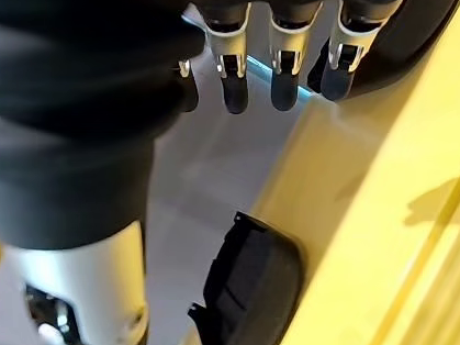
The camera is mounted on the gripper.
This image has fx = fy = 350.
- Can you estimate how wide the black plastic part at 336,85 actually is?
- 0.6 inches
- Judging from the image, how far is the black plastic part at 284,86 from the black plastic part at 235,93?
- 1.1 inches
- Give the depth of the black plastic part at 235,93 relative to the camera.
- 7.4 inches
